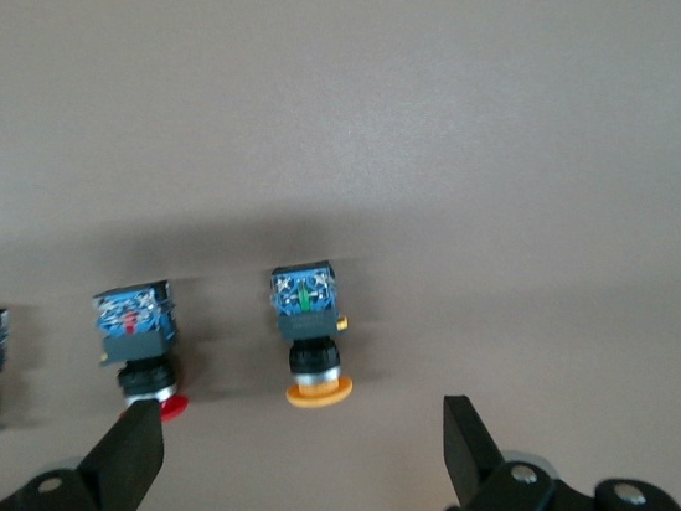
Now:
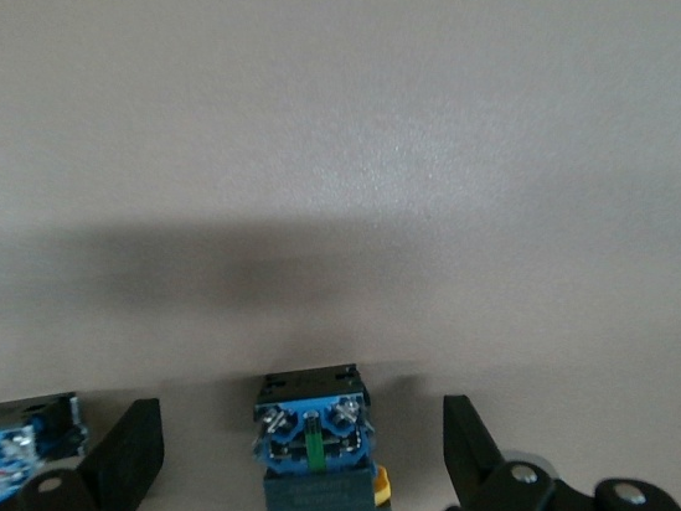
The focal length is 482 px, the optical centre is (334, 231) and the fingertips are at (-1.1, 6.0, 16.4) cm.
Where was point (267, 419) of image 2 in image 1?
[277, 284]
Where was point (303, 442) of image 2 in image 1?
[297, 295]
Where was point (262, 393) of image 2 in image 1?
[275, 271]
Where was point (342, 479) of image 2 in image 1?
[319, 314]
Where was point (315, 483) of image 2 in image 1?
[304, 316]
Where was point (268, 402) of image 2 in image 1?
[278, 274]
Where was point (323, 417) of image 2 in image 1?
[308, 282]
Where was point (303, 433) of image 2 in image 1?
[297, 290]
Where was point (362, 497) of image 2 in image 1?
[330, 325]
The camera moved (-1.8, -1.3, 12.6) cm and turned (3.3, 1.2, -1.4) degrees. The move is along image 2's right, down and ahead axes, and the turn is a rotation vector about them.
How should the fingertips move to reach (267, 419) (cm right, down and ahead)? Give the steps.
Same point in image 1: (277, 284)
Lens distortion: small
Corrected for the turn = (277, 284) rotated by (-3.3, -1.2, 1.4) degrees = (265, 311)
Parallax in y = 311 − 419 = -108 px
Pixels from centre = 311 − 231 = 80 px
Depth = (focal length × move down − pixels from centre × move ahead) / parallax = (482 × (-1.3) − 80 × 12.6) / (-108) = (-626.6 − 1008) / (-108) = -1634.6 / (-108) = 15.1 cm
Right of the camera = (x − centre x) × depth / focal length = (267 − 334) × 15.1 / 482 = -2.1 cm
Down from the camera = (y − centre y) × depth / focal length = (419 − 231) × 15.1 / 482 = 5.9 cm
From the fingertips = (right, down, depth) − fingertips = (-2.1, 5.9, 15.1) − (-1.1, 6.0, 16.4) = (-1.0, -0.1, -1.3) cm
Would the fingertips close on that exact spot? yes
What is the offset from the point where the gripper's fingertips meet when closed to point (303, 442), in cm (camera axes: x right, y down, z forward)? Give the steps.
Same point in image 1: (297, 295)
Lens distortion: small
Corrected for the turn = (297, 295) rotated by (-3.3, -1.2, 1.4) degrees = (285, 323)
Parallax in y = 323 − 442 = -119 px
Pixels from centre = 323 − 231 = 92 px
Depth = (focal length × move down − pixels from centre × move ahead) / parallax = (482 × (-1.3) − 92 × 12.6) / (-119) = (-626.6 − 1159.2) / (-119) = -1785.8 / (-119) = 15.0 cm
Right of the camera = (x − centre x) × depth / focal length = (303 − 334) × 15.0 / 482 = -1.0 cm
Down from the camera = (y − centre y) × depth / focal length = (442 − 231) × 15.0 / 482 = 6.6 cm
From the fingertips = (right, down, depth) − fingertips = (-1.0, 6.6, 15.0) − (-1.1, 6.0, 16.4) = (0.1, 0.6, -1.4) cm
Would the fingertips close on that exact spot? yes
